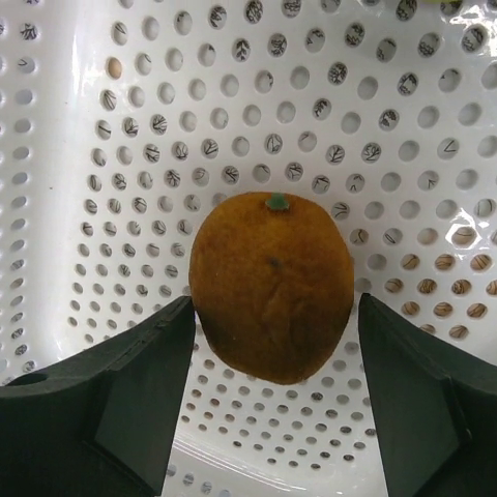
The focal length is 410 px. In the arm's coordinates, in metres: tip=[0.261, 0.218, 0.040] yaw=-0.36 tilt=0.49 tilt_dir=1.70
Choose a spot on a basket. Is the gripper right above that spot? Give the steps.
Basket: at (441, 124)
Going straight down, the gripper lands at: (276, 305)
Offset right in the picture ≈ 0.050 m
Offset up in the picture ≈ 0.063 m
Picture right, in the arm's axes = (cos(yaw), sin(yaw)) = (cos(-0.36), sin(-0.36)) = (0.936, -0.352)
Picture up, in the arm's axes = (-sin(yaw), cos(yaw)) = (0.352, 0.936)
Move = offset right × picture right + offset up × picture up = 0.050 × (0.936, -0.352) + 0.063 × (0.352, 0.936) = (0.069, 0.041) m
Target = tip + move = (0.261, 0.218) + (0.069, 0.041) = (0.330, 0.259) m
Length of the move = √(0.069² + 0.041²) = 0.080 m
Lined up (within 0.02 m)? 0.080 ≥ 0.02, so no
